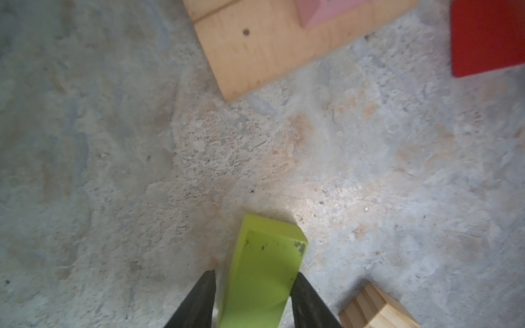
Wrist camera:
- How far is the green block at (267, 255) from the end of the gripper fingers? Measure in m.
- ~0.023 m
